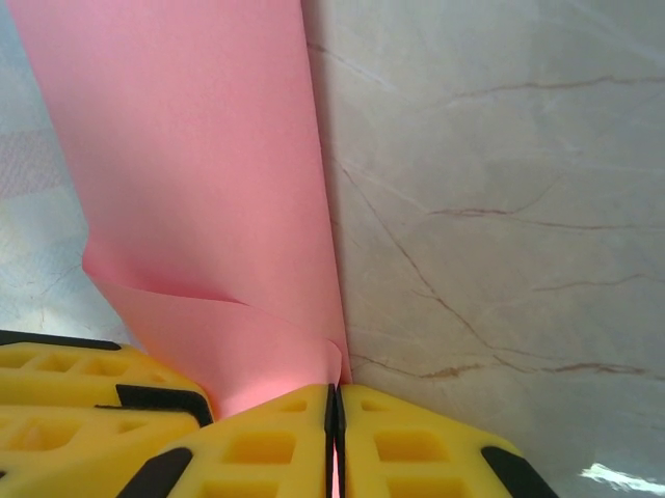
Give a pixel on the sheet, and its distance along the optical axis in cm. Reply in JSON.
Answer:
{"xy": [197, 145], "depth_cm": 8.6}

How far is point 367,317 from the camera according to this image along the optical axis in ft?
0.266

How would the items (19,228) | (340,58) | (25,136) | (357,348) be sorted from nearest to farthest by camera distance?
(340,58)
(357,348)
(25,136)
(19,228)

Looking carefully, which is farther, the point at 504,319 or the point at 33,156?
the point at 33,156

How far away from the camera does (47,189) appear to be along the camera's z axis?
137mm

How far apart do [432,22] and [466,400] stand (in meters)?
0.063

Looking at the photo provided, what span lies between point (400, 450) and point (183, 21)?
0.087m

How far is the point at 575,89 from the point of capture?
0.159ft

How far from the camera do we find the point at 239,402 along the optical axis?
114mm

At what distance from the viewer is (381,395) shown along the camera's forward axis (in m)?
0.080

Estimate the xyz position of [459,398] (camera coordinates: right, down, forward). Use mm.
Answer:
(25, 28, 76)

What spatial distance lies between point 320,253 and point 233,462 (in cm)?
3.9

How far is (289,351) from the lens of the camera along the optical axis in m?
0.097

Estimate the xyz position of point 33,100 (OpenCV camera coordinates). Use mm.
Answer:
(-87, -44, 119)

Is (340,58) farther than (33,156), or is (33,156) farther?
(33,156)

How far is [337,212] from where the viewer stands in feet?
0.246

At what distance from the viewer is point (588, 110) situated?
0.049 m

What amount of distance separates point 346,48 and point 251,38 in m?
0.017
